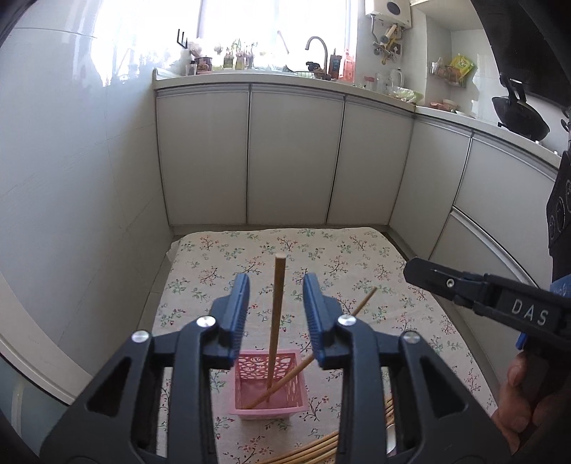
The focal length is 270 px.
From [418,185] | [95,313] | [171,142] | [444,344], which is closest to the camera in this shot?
[444,344]

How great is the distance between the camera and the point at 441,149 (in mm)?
688

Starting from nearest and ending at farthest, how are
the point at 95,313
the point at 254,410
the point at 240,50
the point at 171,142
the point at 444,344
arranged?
the point at 254,410
the point at 444,344
the point at 95,313
the point at 171,142
the point at 240,50

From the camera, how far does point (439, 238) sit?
0.74m

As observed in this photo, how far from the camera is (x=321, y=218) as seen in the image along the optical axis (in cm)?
105.7

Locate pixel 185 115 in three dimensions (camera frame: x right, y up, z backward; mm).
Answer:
(-352, 427, -740)

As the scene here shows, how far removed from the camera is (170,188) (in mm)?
890

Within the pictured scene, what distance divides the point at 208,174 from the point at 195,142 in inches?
5.87

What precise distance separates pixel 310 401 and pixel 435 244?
856mm

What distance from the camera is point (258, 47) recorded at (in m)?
1.06

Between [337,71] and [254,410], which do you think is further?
[337,71]

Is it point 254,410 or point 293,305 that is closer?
point 254,410

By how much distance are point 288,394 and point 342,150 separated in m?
0.90

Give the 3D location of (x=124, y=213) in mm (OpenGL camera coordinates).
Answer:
(-468, 34, -567)

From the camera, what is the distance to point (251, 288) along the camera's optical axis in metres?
0.42

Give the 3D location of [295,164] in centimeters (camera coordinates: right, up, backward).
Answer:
(8.4, 25.1, -90.2)

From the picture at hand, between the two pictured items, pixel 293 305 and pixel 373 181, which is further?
pixel 373 181

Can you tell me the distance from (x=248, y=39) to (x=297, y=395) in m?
1.61

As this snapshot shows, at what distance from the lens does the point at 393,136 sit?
2.855 feet

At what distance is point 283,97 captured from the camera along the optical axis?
75.3 cm

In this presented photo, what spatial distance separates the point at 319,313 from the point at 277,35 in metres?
1.59

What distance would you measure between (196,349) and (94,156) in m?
0.58

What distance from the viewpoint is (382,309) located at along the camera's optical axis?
1.240 ft
